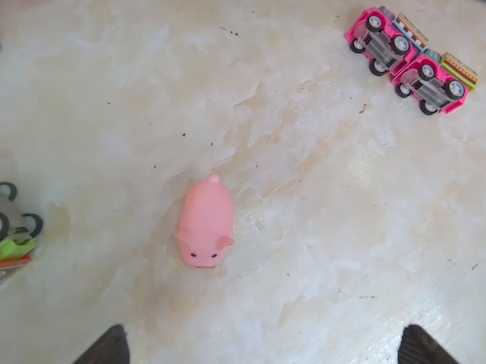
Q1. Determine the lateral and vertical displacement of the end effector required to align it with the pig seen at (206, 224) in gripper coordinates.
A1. Left by 3.3 centimetres, then down by 2.6 centimetres.

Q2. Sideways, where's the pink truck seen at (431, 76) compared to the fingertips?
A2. Right by 11.3 centimetres.

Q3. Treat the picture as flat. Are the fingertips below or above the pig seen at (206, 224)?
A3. Below.

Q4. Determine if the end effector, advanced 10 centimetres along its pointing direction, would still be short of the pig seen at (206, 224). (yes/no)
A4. No.

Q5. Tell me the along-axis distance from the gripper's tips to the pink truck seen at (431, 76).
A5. 16.0 centimetres.

